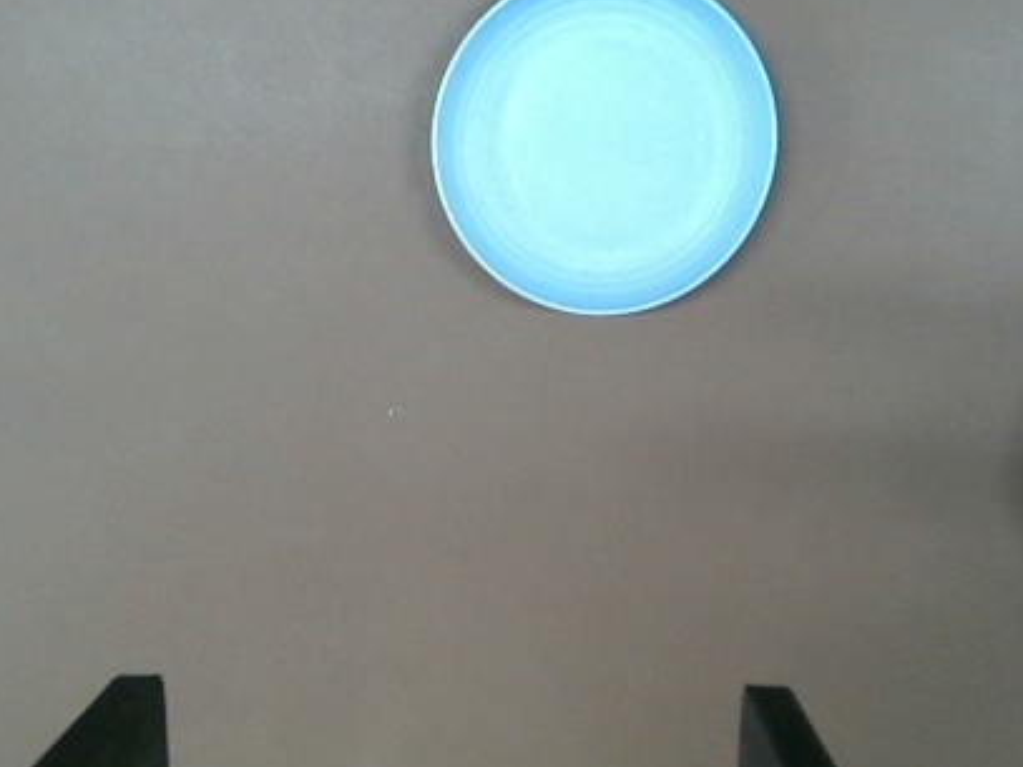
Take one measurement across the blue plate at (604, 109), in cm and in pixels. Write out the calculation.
Actual size ~ 19.7 cm
Opposite edges: (433, 139), (775, 139)
Apparent size = 775 - 433 = 342 px
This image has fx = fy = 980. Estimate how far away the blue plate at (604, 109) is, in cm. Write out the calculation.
Distance = focal length * actual size / apparent size = 980 * 19.7 / 342 = 56.5 cm
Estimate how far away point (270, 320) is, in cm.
62.2
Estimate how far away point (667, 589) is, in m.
0.64
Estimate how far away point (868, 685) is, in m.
0.65
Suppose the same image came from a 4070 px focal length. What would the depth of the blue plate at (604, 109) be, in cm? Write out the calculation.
Distance = focal length * actual size / apparent size = 4070 * 19.7 / 342 = 234.4 cm
